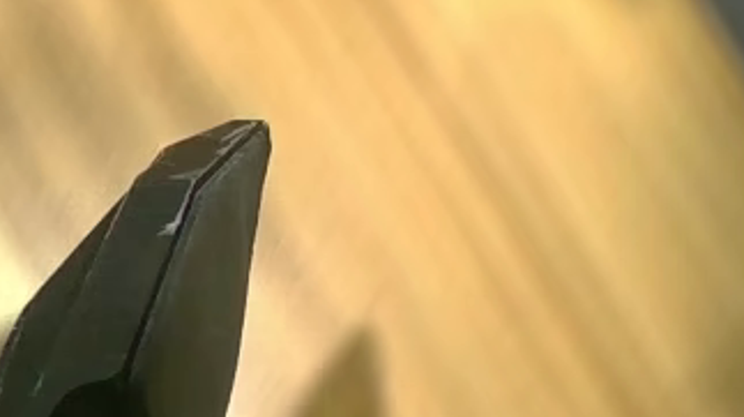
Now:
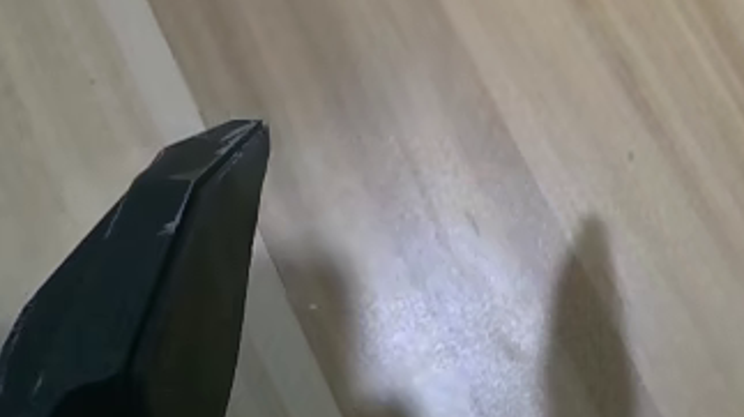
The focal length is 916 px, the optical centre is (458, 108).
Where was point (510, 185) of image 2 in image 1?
[157, 27]
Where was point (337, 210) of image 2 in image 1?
[0, 34]
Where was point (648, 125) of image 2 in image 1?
out of view
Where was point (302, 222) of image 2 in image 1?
out of view
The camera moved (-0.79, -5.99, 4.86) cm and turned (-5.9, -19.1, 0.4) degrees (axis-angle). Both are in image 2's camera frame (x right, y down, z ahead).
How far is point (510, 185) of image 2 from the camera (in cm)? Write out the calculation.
Match in image 1: (157, 27)
Lens distortion: small
Without the rotation = (157, 27) rotated by (5.9, 19.1, -0.4) degrees = (470, -63)
Disparity in y = -63 - 185 = -248 px
Pixels from centre = -63 - 108 = -171 px
Depth = (focal length * move down - pixels from centre * move ahead) / disparity = (916 * (-5.99) - (-171) * 4.86) / (-248) = (-5486.84 - (-831.06)) / (-248) = -4655.78 / (-248) = 18.8 cm
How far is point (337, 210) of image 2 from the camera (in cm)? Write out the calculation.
Match in image 1: (0, 34)
Lens distortion: small
Without the rotation = (0, 34) rotated by (5.9, 19.1, -0.4) degrees = (334, -49)
Disparity in y = -49 - 210 = -259 px
Pixels from centre = -49 - 108 = -157 px
Depth = (focal length * move down - pixels from centre * move ahead) / disparity = (916 * (-5.99) - (-157) * 4.86) / (-259) = (-5486.84 - (-763.02)) / (-259) = -4723.82 / (-259) = 18.2 cm
